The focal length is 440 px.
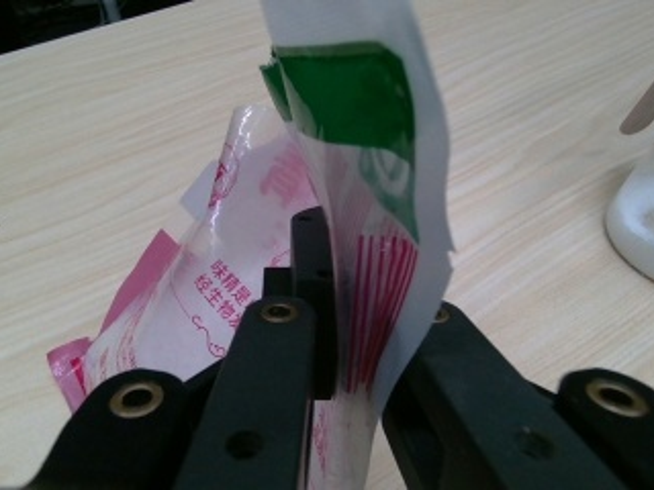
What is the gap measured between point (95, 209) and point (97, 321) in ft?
0.262

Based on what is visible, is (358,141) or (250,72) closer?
(358,141)

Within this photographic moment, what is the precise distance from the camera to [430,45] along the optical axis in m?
0.380

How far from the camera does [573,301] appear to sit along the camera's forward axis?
232 mm

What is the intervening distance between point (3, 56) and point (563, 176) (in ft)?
1.502

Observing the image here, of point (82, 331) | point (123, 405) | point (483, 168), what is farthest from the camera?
point (483, 168)

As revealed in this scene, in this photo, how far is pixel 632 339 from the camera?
0.220 metres

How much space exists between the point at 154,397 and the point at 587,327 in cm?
22.3

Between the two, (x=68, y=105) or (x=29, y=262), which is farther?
(x=68, y=105)

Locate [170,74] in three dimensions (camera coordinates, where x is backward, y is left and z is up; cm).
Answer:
(-35.1, 12.8, 13.9)

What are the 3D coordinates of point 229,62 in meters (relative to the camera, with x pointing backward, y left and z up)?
(-0.363, 0.081, 0.153)

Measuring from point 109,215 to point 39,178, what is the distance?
6.5 centimetres

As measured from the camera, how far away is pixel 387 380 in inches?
2.84

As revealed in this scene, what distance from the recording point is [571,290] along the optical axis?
0.235m

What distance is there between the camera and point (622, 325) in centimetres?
22.4

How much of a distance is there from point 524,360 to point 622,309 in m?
0.062

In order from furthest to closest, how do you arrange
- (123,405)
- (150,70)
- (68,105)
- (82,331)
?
(150,70)
(68,105)
(82,331)
(123,405)

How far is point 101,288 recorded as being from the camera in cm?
22.8

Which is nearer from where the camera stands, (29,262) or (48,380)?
(48,380)

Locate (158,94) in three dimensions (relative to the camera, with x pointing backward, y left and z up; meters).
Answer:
(-0.334, 0.131, 0.117)

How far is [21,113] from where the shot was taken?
0.318 meters

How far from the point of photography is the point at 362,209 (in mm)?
72
